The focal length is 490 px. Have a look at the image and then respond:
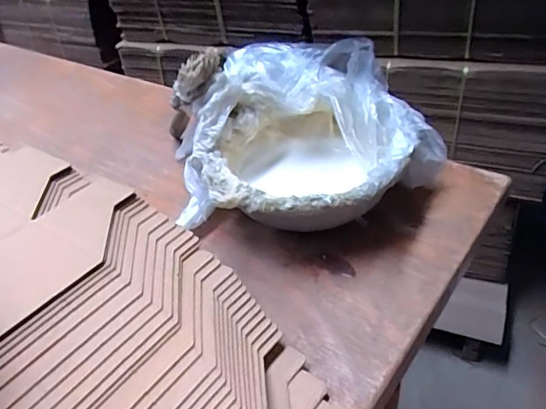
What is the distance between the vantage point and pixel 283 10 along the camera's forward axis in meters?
1.05

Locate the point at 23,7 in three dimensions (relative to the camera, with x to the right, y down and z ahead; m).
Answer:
(-0.921, -0.726, 1.801)

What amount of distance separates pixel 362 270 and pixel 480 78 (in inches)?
26.65

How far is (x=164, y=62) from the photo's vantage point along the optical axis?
1.23m

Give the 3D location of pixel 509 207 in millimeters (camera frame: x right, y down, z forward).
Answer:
(519, 6, 1069)

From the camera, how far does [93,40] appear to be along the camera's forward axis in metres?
1.75

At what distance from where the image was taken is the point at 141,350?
318 millimetres

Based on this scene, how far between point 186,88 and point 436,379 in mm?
966

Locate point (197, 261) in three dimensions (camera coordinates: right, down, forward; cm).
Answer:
(-6.0, 4.6, 39.3)

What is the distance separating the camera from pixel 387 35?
1.00 metres

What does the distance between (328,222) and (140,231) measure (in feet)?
0.53

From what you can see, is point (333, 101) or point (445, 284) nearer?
point (445, 284)

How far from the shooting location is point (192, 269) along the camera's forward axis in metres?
0.39

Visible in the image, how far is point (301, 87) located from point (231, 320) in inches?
10.12

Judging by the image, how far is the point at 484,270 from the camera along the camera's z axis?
1194 millimetres

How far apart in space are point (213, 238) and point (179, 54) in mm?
840

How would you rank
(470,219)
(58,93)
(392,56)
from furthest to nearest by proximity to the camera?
(392,56) → (58,93) → (470,219)

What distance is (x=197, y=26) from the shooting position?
45.06 inches

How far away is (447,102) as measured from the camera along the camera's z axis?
3.248 ft

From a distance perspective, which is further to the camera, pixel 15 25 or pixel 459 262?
pixel 15 25

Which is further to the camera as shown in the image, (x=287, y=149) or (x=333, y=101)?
(x=287, y=149)

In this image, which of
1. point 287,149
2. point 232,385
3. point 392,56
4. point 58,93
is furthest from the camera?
point 392,56

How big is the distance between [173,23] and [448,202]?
0.91m
